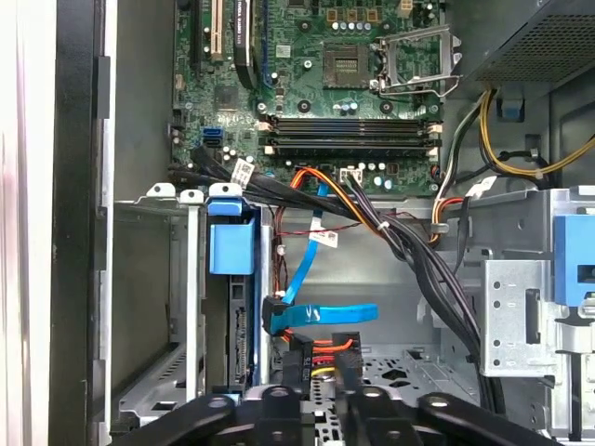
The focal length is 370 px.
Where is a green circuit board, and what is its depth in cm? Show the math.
Pixel: (300, 41)
Edges: (174, 98), (437, 98)
Span in the image = 437 − 174 = 263 px
Real span ≈ 23.9 cm
Distance = focal length × real span ÷ span in the image = 370 × 23.9 ÷ 263 = 33.6 cm
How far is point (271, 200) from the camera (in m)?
0.276
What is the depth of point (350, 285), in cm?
34.9
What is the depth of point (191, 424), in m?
0.095
